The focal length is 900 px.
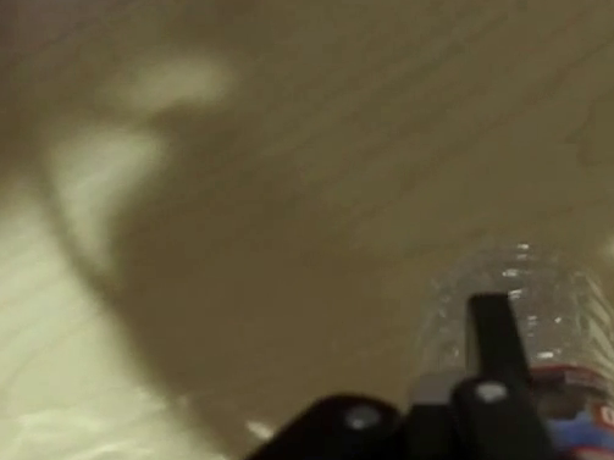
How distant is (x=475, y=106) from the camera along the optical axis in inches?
11.52

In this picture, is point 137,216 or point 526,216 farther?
point 137,216

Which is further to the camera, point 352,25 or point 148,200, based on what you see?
point 148,200

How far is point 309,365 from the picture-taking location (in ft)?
1.082

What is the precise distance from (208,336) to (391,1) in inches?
5.35

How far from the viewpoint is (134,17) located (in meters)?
0.305

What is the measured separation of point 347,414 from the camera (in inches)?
4.61

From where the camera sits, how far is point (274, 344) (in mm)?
330

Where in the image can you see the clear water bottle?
[604, 430]

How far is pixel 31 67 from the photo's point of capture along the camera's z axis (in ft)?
1.036

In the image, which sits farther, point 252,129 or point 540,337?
point 252,129

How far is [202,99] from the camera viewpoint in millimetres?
308

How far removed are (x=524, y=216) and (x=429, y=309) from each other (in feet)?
0.151

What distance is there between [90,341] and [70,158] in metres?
0.068

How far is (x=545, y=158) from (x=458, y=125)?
31mm

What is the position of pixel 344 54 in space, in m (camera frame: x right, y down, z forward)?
(0.013, -0.057, 0.295)

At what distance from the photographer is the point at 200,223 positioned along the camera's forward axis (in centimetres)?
32.1

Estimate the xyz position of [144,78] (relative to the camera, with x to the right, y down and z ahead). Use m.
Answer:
(-0.053, -0.050, 0.310)
